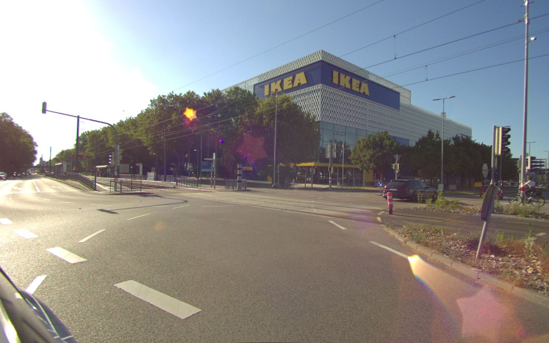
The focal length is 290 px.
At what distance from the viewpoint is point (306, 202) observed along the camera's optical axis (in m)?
16.3

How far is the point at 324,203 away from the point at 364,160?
4316 cm

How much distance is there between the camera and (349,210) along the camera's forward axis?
40.0 feet

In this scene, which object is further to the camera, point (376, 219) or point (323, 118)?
point (323, 118)

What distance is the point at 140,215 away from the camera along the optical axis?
10.6 metres

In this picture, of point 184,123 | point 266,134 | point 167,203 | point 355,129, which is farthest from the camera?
point 355,129

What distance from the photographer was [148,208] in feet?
42.0

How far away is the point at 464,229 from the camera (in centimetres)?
791

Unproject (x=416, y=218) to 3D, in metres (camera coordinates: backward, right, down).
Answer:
(-9.89, 5.06, 1.62)

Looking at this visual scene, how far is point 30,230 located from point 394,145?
55.2m

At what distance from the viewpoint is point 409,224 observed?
25.5 ft

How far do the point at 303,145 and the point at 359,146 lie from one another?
536 inches

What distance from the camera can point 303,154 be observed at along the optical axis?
53.2m

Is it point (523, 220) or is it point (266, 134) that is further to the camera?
point (266, 134)

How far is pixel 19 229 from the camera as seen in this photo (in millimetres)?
7809

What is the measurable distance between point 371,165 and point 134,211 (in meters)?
48.3

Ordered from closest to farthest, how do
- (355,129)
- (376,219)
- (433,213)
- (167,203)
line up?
(376,219) < (433,213) < (167,203) < (355,129)

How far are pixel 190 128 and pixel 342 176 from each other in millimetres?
34751

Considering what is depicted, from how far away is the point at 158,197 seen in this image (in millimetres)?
19331

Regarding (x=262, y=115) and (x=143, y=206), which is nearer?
(x=143, y=206)

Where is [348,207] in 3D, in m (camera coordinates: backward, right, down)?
(-13.35, 3.65, 1.70)

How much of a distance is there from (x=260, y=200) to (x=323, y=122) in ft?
182

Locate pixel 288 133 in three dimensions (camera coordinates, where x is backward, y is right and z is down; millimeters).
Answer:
(-49657, 3160, -6267)
